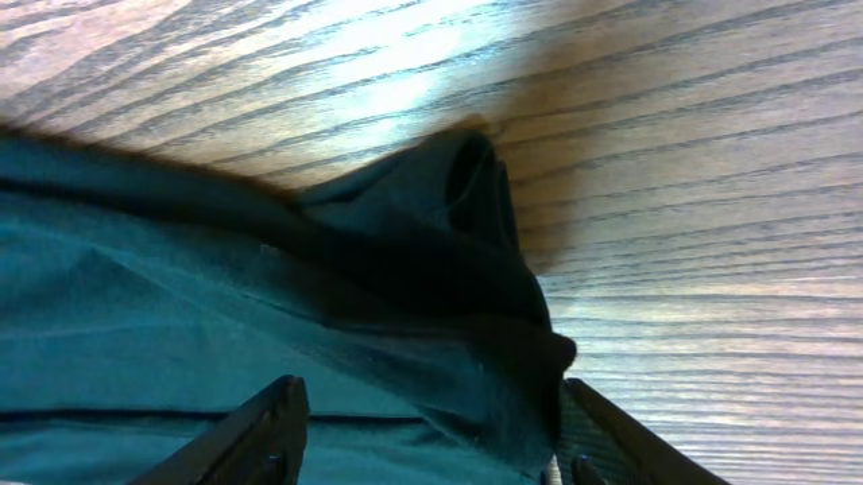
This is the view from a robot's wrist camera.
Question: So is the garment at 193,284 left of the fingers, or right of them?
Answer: left

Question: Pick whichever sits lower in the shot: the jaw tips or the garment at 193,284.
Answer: The jaw tips

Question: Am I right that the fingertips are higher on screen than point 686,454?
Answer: Yes

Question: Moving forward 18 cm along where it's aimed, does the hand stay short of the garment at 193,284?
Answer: No

